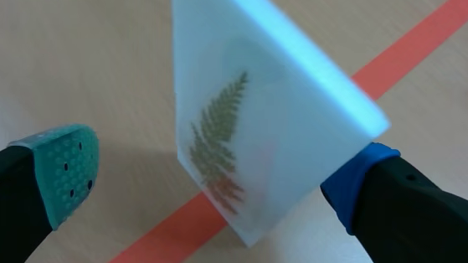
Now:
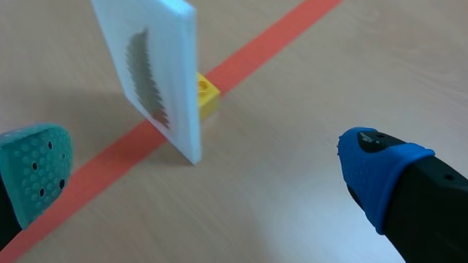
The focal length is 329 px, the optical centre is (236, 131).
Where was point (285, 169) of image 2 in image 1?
hidden
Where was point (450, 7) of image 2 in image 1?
out of view
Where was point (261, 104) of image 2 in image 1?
hidden
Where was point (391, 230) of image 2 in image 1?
on the gripper
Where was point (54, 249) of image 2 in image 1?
out of view
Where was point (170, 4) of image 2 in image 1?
moved
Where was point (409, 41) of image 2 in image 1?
out of view
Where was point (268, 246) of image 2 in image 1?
out of view
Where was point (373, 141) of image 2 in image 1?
on the gripper
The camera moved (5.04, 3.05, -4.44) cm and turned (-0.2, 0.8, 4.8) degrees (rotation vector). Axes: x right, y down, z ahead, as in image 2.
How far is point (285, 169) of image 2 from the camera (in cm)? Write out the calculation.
Same point in image 1: hidden, so can't triangulate
Depth by eye ≈ 20.0 cm
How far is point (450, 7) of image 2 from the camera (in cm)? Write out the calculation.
Same point in image 1: out of view, so can't triangulate
Depth by eye ≈ 27.5 cm
